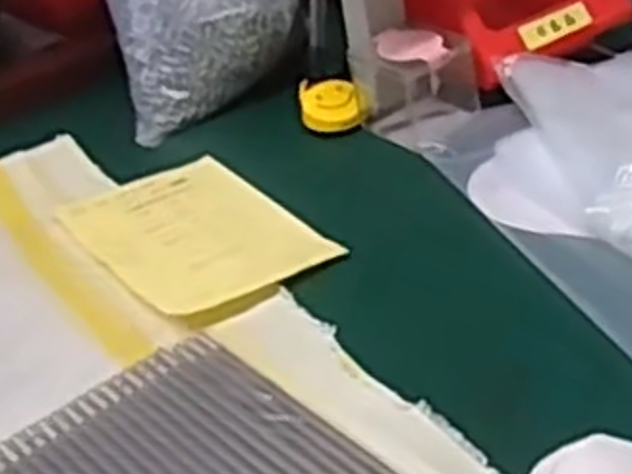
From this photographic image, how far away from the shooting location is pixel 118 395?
555 mm

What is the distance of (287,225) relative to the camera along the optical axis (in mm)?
683

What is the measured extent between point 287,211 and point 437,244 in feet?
0.342

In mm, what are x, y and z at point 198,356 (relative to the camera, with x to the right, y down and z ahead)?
(-53, 55, 573)

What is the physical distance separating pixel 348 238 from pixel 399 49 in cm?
12.9

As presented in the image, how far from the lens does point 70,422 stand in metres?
0.548

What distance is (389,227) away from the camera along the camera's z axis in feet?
2.167

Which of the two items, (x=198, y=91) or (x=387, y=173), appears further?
(x=198, y=91)

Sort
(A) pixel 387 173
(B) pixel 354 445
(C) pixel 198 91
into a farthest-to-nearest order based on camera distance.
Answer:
1. (C) pixel 198 91
2. (A) pixel 387 173
3. (B) pixel 354 445

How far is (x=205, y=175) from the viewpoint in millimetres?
743

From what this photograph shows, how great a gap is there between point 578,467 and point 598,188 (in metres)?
0.233

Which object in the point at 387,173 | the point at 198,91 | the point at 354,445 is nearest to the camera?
the point at 354,445

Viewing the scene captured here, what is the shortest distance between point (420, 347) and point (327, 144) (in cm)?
22.0

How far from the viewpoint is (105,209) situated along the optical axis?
0.724m

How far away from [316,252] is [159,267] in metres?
0.086

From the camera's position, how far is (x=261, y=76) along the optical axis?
805mm

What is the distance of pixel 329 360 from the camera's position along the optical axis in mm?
572

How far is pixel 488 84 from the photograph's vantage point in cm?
73.3

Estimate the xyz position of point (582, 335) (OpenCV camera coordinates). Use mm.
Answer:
(123, 46, 547)

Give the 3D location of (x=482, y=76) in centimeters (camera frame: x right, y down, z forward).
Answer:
(10.3, -10.0, 73.1)

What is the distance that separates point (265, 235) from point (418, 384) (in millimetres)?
157

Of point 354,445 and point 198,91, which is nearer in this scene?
point 354,445
